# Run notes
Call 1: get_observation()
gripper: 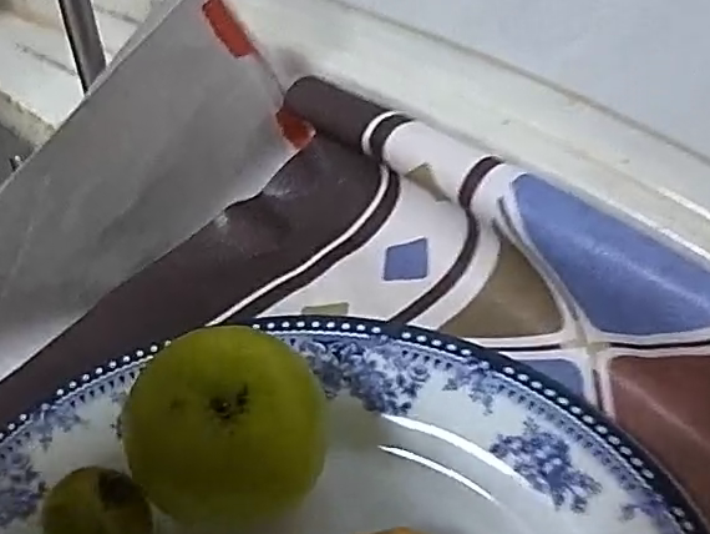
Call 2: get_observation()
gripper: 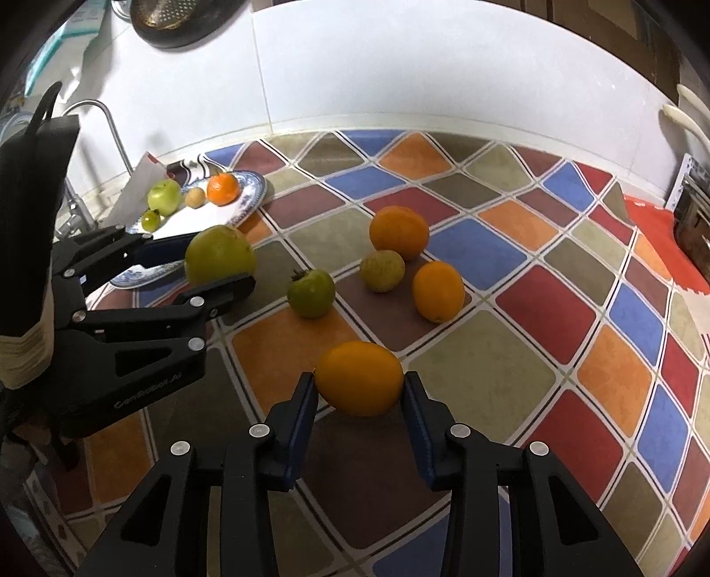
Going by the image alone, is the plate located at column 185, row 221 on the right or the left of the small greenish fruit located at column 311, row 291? Left.
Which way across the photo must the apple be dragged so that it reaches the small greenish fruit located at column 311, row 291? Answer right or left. Right.
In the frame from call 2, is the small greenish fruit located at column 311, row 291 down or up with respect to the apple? Down.
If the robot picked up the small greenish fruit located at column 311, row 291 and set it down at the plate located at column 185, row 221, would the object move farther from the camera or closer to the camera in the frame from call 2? Farther.
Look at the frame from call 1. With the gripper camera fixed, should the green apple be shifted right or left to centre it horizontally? Right.
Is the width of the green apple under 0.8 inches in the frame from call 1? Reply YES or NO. NO.
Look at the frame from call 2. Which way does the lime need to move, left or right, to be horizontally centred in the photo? Right.
